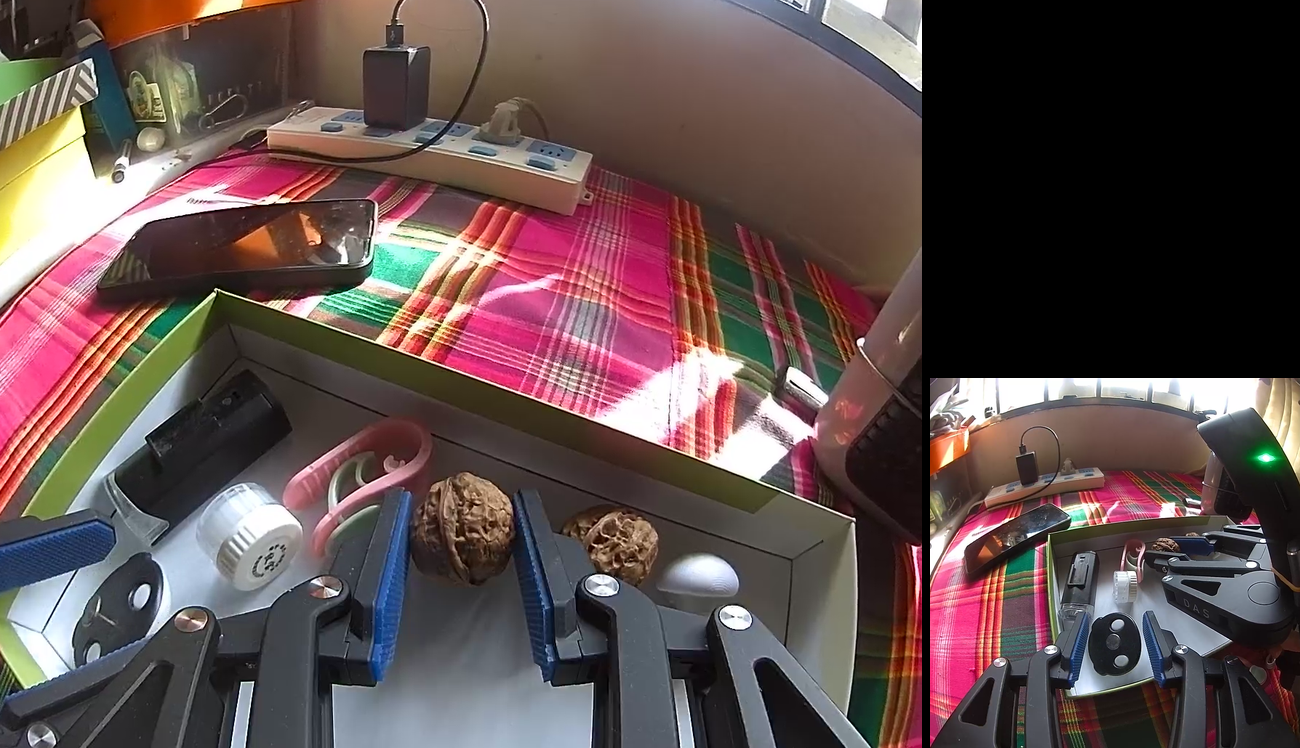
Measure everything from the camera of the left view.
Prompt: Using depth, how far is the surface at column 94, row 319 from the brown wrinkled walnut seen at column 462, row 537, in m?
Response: 0.223 m

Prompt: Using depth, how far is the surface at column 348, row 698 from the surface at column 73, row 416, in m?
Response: 0.165 m

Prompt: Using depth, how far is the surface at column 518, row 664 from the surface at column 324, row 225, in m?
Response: 0.218 m

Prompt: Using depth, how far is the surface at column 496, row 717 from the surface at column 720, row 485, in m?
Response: 0.093 m

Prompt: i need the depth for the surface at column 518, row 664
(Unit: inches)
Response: 4.1 in

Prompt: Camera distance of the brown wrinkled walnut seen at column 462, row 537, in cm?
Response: 10.1 cm

